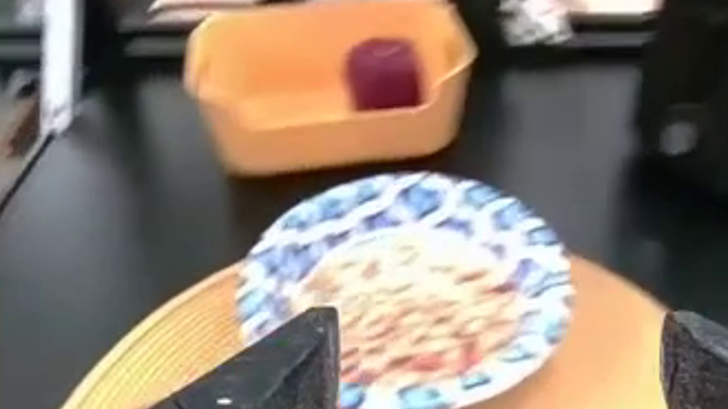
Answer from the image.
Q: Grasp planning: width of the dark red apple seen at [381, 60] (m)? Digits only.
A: 0.055
